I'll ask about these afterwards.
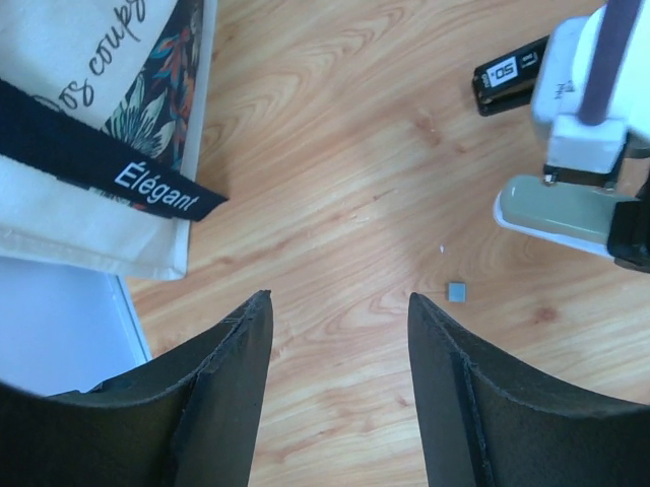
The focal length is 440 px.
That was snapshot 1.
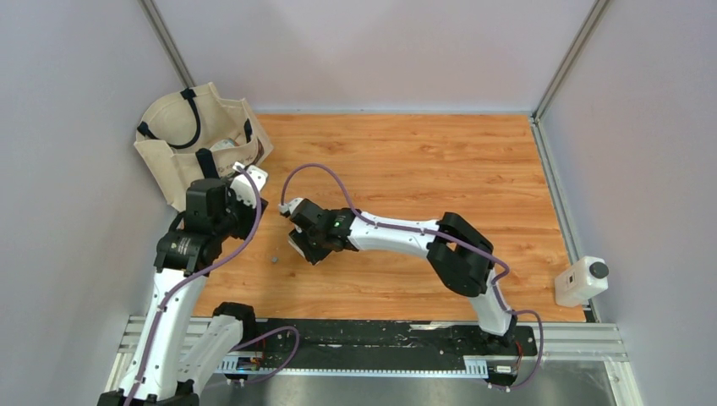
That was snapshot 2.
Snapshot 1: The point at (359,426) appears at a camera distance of 0.365m.
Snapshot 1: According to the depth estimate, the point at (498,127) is 0.332m from the camera.
